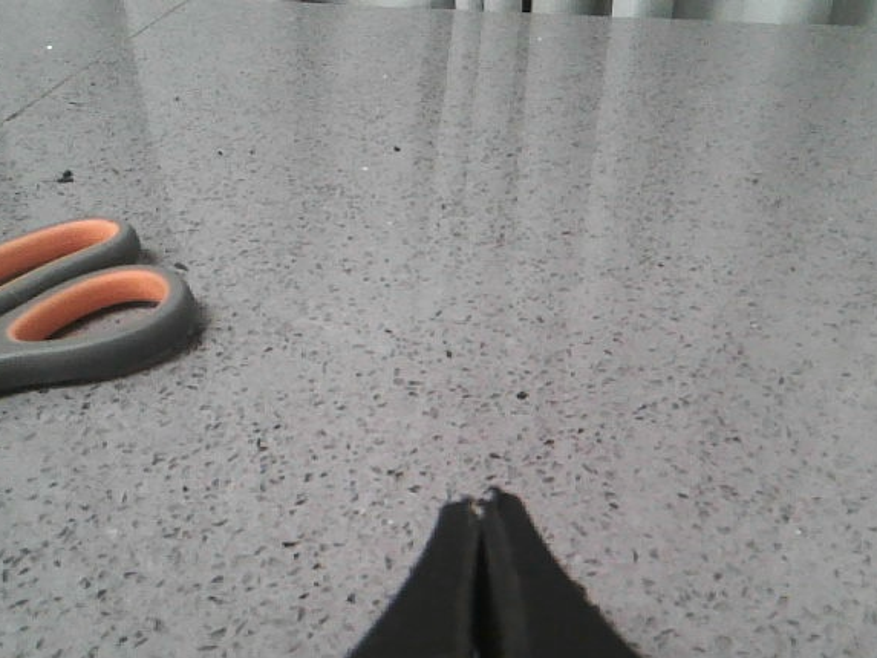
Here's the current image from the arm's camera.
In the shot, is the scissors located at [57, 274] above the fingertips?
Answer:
Yes.
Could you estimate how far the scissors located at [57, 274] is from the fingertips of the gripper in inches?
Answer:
I'd put it at 7.0 inches.
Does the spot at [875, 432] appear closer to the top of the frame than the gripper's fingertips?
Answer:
Yes.
